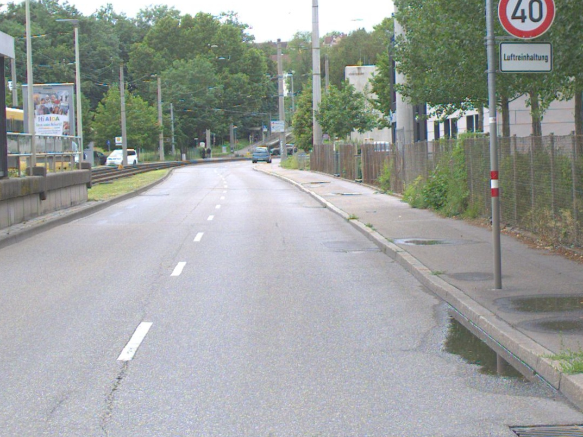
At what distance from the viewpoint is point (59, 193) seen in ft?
133

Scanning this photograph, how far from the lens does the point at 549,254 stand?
25390mm

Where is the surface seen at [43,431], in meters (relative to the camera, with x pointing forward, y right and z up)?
(10.83, -1.44, -1.23)

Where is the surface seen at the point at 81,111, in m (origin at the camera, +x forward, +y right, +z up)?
(51.89, -5.87, 2.98)

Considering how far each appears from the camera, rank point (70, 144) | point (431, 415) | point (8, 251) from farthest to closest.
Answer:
point (70, 144) → point (8, 251) → point (431, 415)

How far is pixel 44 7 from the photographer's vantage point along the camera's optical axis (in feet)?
132

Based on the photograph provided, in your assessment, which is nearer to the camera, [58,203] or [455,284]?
[455,284]

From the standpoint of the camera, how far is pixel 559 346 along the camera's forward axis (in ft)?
47.3

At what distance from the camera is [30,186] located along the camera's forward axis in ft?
116

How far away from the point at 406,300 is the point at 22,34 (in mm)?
16416

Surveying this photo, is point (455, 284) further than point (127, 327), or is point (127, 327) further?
point (455, 284)

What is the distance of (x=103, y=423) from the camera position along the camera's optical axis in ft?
37.1

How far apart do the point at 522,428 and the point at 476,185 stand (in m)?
27.7

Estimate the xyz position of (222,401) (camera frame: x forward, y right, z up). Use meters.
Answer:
(12.19, -0.45, -1.19)

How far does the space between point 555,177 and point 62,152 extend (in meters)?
16.8

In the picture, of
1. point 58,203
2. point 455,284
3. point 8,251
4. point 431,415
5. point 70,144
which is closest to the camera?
point 431,415

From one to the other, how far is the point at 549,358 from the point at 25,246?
59.7ft

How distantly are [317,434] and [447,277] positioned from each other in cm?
1175

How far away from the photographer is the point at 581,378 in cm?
1224

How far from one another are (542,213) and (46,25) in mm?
14214

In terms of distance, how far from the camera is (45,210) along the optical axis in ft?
126

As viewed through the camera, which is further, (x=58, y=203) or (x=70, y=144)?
(x=70, y=144)

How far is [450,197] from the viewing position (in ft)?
138
